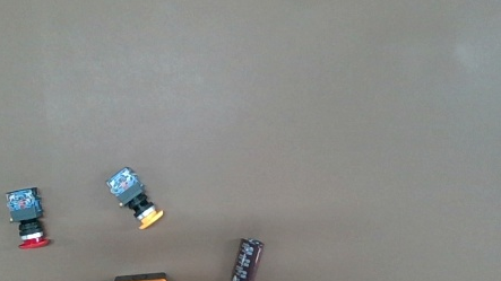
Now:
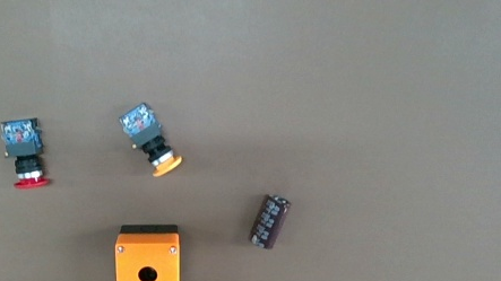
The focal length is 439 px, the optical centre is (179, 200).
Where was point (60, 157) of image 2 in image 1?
[58, 219]
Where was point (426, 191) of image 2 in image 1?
[384, 224]
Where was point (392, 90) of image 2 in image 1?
[338, 140]
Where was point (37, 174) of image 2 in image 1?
[38, 235]
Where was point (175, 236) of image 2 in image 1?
[163, 280]
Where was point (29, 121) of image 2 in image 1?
[30, 190]
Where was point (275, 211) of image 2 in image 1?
[250, 252]
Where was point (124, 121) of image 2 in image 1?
[111, 183]
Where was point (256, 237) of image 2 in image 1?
[236, 277]
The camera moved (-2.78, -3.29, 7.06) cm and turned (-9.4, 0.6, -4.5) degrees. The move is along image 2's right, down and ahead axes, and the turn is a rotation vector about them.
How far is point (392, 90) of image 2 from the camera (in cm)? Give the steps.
In image 1: (338, 140)
Lens distortion: small
Without the rotation = (338, 140) rotated by (9.4, -0.6, 4.5) degrees = (345, 78)
Disparity in x = 345 − 392 = -47 px
Pixels from centre = 345 − 179 = 166 px
Depth = (focal length × move right − pixels from centre × move ahead) ÷ disparity = (439 × (-2.78) − 166 × 7.06) ÷ (-47) = (-1220.42 − 1171.96) ÷ (-47) = -2392.38 ÷ (-47) = 50.9 cm
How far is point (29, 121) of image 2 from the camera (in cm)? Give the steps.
In image 1: (30, 190)
Lens distortion: small
Without the rotation = (30, 190) rotated by (9.4, -0.6, 4.5) degrees = (26, 105)
Disparity in y = 105 − 121 = -16 px
Pixels from centre = 105 − 200 = -95 px
Depth = (focal length × move down − pixels from centre × move ahead) ÷ disparity = (439 × (-3.29) − (-95) × 7.06) ÷ (-16) = (-1444.31 − (-670.7)) ÷ (-16) = -773.61 ÷ (-16) = 48.4 cm
